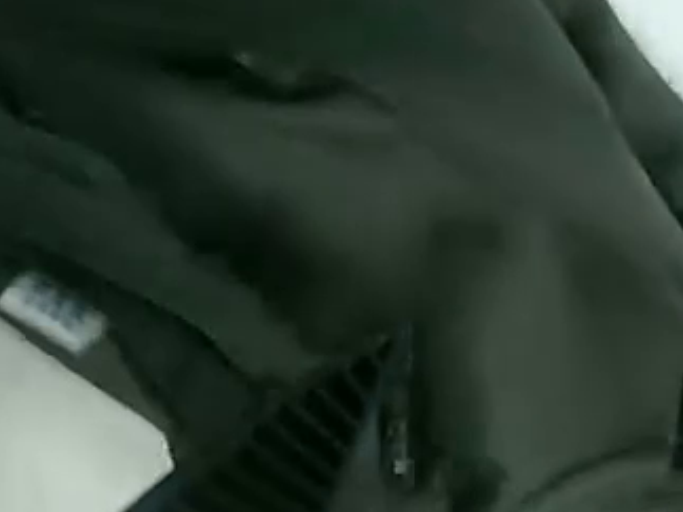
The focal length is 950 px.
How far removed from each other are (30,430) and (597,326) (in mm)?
130

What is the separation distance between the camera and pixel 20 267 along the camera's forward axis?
20.3 centimetres

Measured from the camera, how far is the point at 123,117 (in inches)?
7.66

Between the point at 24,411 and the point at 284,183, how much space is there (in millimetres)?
85

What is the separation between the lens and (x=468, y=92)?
7.30 inches

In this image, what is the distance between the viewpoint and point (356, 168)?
192mm

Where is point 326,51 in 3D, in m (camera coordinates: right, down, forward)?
(-0.003, -0.040, 0.188)

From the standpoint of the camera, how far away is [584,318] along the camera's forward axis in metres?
0.196

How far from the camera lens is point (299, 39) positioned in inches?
7.42

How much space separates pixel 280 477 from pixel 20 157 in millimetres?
115

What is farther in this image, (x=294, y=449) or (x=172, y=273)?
(x=172, y=273)

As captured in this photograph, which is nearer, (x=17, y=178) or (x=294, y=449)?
(x=294, y=449)

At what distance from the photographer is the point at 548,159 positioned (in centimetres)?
18.7

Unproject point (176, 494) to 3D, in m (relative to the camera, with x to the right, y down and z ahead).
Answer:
(-0.016, 0.023, 0.099)

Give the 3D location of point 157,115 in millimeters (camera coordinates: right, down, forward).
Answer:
(-35, -28, 193)

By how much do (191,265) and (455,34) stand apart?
0.070 meters

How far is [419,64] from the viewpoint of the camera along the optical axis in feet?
0.610

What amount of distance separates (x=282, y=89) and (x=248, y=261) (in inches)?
1.39

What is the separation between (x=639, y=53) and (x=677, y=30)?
0.041ft

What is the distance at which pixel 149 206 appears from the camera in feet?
0.647
